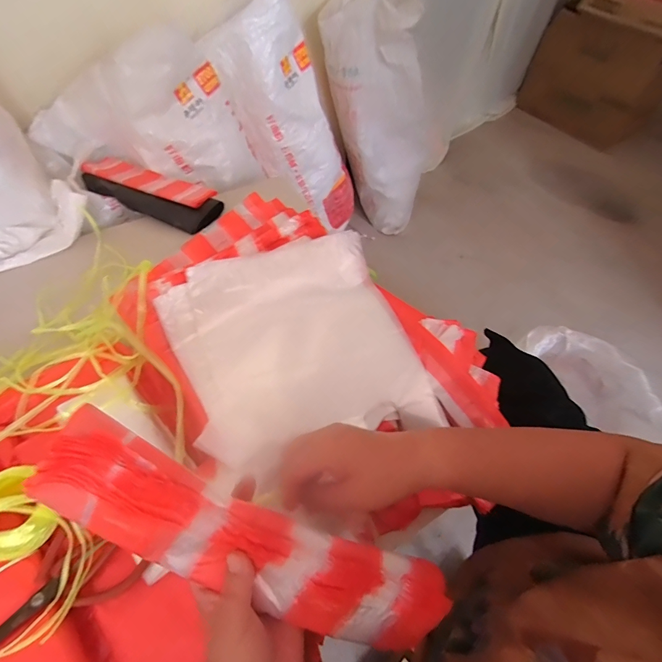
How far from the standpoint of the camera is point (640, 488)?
0.969 feet

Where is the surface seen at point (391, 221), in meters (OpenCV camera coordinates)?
(0.224, -0.408, 1.315)

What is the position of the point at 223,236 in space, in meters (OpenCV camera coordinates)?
(-0.189, -0.165, 0.621)

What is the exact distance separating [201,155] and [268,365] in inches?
23.69

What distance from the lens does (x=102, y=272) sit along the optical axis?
0.662 meters

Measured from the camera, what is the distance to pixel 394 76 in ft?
3.259

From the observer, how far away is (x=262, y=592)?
0.262 meters

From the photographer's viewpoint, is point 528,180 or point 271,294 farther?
point 528,180

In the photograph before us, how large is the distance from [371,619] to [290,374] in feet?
0.912

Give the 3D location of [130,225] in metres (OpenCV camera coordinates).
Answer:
(-0.404, -0.213, 0.712)

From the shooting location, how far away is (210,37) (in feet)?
2.579

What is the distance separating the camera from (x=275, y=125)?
3.046 feet

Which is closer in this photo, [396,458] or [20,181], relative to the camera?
[396,458]

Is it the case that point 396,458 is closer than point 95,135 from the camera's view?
Yes

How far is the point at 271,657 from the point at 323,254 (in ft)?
1.527

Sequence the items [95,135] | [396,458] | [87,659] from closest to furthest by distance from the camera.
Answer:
[396,458]
[87,659]
[95,135]

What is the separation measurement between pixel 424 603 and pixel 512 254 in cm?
135.9

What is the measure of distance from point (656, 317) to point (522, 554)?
1.056m

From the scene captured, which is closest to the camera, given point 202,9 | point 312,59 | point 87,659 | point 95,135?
point 87,659

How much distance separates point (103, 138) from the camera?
784 mm

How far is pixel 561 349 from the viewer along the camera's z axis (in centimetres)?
81.1

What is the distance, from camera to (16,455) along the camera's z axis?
46.5cm

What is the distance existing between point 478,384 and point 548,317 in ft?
2.438
